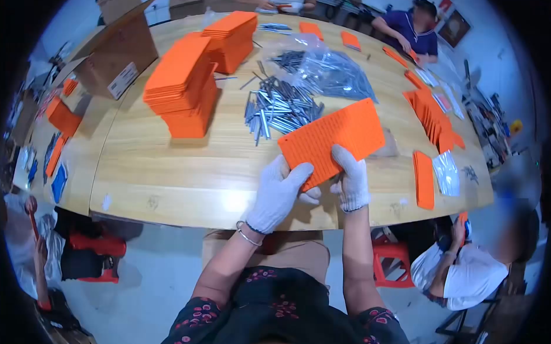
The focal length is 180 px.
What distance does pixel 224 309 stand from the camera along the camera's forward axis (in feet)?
0.78

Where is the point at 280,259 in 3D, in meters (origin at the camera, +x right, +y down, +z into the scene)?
(0.013, 0.247, 0.469)

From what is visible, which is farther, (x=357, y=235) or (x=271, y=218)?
(x=357, y=235)

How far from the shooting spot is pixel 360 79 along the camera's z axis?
0.57m

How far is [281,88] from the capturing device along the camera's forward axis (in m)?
0.53

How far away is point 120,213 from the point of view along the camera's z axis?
0.36m

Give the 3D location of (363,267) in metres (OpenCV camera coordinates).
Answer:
(0.180, 0.192, 0.301)

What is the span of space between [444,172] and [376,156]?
1.306 ft

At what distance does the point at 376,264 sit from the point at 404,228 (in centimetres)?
31.3

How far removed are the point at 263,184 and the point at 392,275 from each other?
1.32m

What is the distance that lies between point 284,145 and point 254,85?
0.35m

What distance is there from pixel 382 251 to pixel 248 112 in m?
1.10

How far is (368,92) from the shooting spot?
56.9cm

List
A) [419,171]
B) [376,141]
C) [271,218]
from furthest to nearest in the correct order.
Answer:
[419,171], [376,141], [271,218]

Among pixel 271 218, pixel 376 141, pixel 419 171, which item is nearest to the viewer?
pixel 271 218

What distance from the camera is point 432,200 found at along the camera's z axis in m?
0.45

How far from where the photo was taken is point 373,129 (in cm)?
29.5

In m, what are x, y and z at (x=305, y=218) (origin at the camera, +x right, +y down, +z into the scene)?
(0.071, 0.109, 0.409)

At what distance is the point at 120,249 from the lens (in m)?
0.84

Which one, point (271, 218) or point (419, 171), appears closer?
point (271, 218)

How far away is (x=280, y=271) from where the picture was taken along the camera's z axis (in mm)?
429

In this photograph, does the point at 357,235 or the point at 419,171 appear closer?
the point at 357,235

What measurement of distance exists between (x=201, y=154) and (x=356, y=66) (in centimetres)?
65.5
